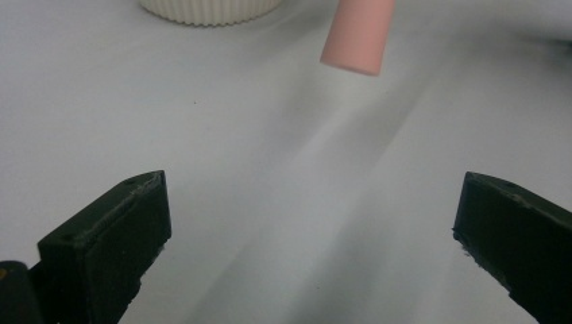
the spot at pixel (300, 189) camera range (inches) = 6
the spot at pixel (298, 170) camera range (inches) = 7
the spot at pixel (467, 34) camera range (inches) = 11
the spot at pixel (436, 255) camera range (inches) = 6
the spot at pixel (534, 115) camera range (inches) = 9
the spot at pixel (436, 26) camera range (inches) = 12
